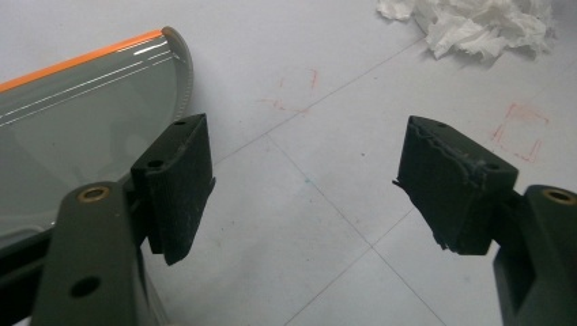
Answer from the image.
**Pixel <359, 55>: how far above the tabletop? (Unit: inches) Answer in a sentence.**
Its height is 0.0in.

